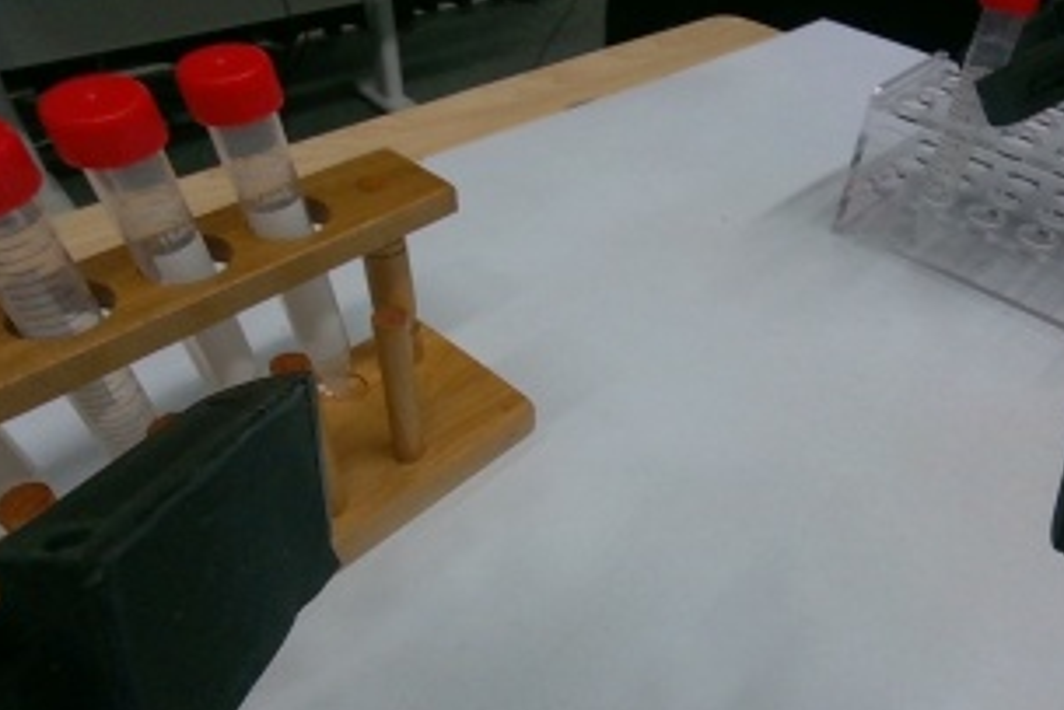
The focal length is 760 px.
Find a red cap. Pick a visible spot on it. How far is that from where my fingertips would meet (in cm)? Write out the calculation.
Where the fingertips would meet: at (684, 425), depth ≈ 11.4 cm
Red cap: at (96, 110), depth ≈ 15.4 cm
Forward = object depth − fingertip depth = 15.4 − 11.4 = 4.0 cm
Right of the fingertips ≈ -11.7 cm
Down from the fingertips ≈ -6.2 cm
Straight-line distance = √(forward² + right² + down²) = √(4.0² + (-11.7)² + (-6.2)²) = 13.8 cm
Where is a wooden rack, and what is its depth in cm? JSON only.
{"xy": [379, 197], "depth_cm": 22.3}
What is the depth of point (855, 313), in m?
0.340
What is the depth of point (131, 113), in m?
0.156
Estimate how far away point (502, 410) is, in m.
0.261
